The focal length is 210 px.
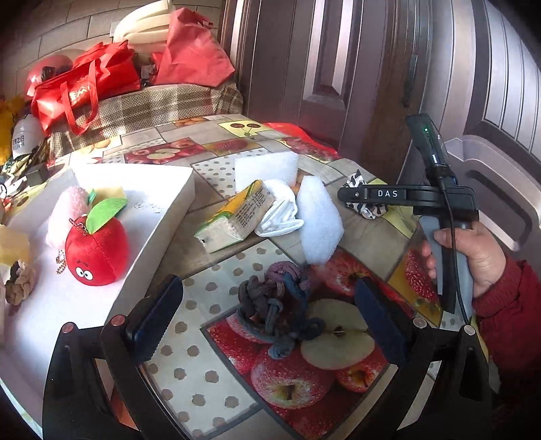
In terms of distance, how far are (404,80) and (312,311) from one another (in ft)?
1.739

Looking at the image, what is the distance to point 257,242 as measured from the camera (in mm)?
215

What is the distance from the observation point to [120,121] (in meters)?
0.505

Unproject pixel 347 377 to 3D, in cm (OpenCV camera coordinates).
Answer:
(5.9, 11.5, 11.4)

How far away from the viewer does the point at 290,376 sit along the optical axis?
0.380 feet

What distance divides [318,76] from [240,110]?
336mm

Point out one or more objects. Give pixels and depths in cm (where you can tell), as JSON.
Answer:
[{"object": "yellow tissue pack", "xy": [237, 217], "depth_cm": 17.3}, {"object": "red apple plush", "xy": [96, 250], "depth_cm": 12.1}, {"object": "white box", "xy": [159, 203], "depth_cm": 24.0}, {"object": "crumpled white cloth", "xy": [281, 213], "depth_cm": 21.1}, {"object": "red sleeve", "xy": [514, 305]}, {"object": "brown hair tie", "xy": [19, 283]}]

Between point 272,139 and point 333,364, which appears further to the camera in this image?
point 272,139

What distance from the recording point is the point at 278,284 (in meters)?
0.161

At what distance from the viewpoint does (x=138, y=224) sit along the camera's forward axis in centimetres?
20.5

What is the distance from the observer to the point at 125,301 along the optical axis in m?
0.113

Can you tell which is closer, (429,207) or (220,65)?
(429,207)

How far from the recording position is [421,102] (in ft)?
1.082

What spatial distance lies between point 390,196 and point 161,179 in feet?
0.906

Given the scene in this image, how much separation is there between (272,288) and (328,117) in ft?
2.343

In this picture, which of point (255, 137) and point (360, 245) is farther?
point (255, 137)

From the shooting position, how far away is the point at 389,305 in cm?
7.3

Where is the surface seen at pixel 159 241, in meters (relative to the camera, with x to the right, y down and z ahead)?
(-0.097, 0.017, 0.169)
